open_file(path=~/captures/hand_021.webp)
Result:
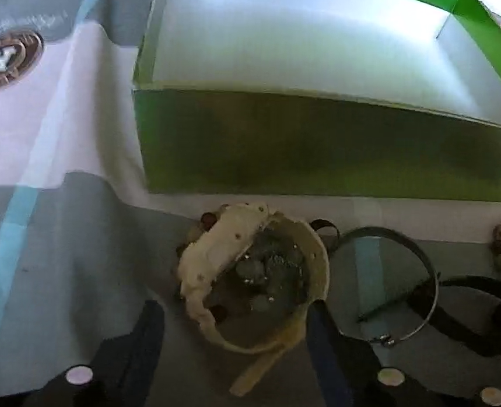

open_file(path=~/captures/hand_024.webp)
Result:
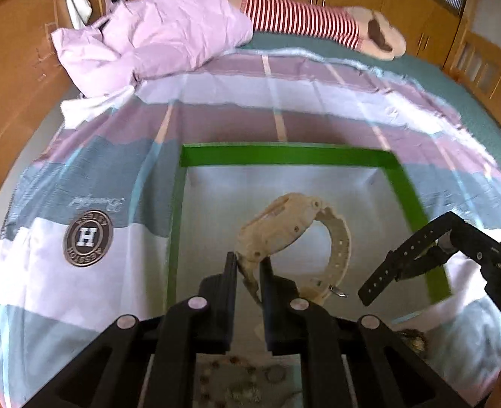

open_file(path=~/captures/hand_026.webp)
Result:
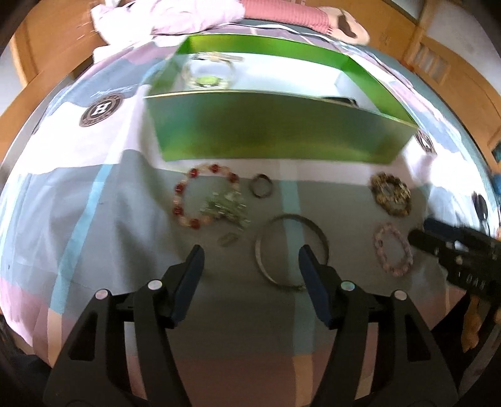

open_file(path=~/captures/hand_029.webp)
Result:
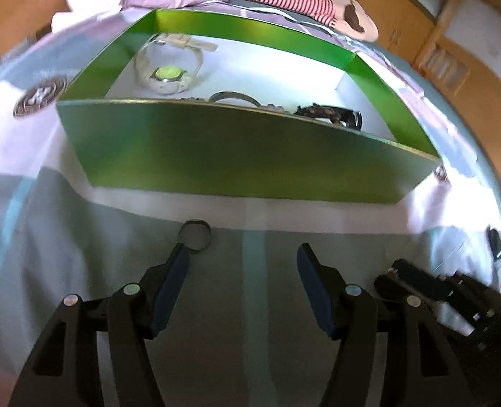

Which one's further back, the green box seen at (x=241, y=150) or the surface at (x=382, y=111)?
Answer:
The surface at (x=382, y=111) is farther.
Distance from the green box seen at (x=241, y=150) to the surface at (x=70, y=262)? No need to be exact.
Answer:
roughly 11 centimeters
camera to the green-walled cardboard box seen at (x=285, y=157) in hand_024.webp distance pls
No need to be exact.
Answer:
That's 26 centimeters.
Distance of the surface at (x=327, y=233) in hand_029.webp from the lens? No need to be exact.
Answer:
Roughly 15 centimeters from the viewpoint.
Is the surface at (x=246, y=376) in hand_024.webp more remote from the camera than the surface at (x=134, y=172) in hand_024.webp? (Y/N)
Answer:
N
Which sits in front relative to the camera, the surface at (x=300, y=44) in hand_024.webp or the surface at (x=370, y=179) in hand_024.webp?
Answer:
That would be the surface at (x=370, y=179) in hand_024.webp.
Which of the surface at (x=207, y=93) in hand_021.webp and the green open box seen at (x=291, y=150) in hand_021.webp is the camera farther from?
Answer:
Looks like the green open box seen at (x=291, y=150) in hand_021.webp.
